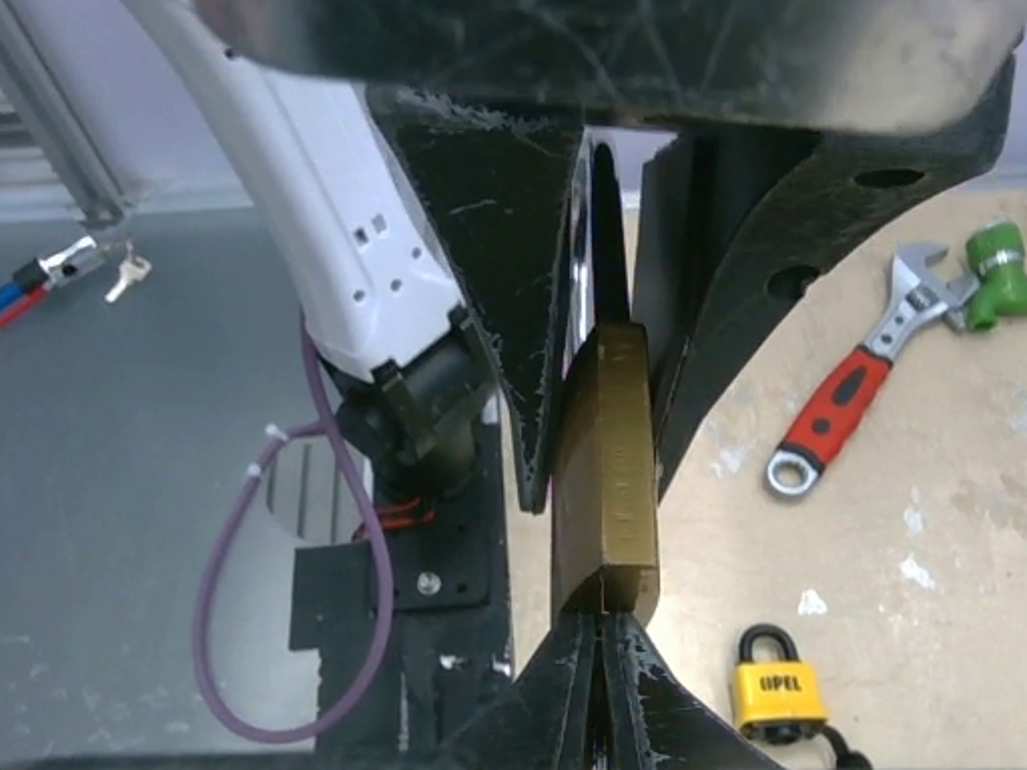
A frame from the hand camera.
Not the length, the width: how wide is the yellow padlock? A rough figure will do. -> 45 millimetres
From where the camera stands, is the yellow padlock or the red-handled wrench closer? -> the yellow padlock
Tell me the distance from the viewpoint to the green nozzle. A rough figure will do. -> 619 millimetres
